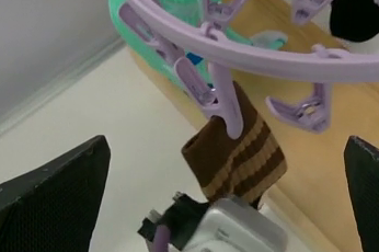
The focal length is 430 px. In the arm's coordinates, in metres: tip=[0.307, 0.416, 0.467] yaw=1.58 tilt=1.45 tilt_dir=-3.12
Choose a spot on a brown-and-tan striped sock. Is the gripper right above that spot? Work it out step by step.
Brown-and-tan striped sock: at (241, 153)
Going straight down, the gripper lands at: (235, 206)
Offset right in the picture ≈ 0.001 m
Offset up in the picture ≈ 0.057 m
Picture right, in the arm's axes = (cos(yaw), sin(yaw)) = (cos(1.58), sin(1.58)) = (-0.009, 1.000)
Picture up, in the arm's axes = (-sin(yaw), cos(yaw)) = (-1.000, -0.009)
Move = offset right · picture right + offset up · picture up = 0.001 · (-0.009, 1.000) + 0.057 · (-1.000, -0.009) = (-0.057, 0.000) m
New position = tip + move = (0.307, 0.416) + (-0.057, 0.000) = (0.250, 0.416) m
Length of the move = √((-0.057)² + 0.000²) = 0.057 m
Lined up (within 0.02 m)? 0.057 ≥ 0.02, so no
